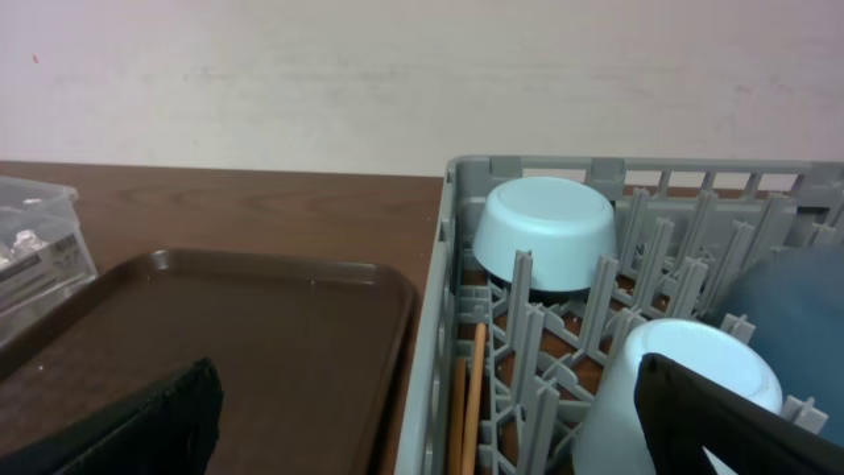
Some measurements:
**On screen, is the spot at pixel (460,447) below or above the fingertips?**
below

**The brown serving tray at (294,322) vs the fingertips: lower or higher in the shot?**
higher

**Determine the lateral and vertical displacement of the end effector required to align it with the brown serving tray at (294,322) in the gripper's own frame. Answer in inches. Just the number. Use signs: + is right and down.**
[-4.2, 5.8]

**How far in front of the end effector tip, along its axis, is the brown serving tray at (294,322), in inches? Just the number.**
9.0

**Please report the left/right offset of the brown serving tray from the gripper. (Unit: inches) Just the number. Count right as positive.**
-4.2

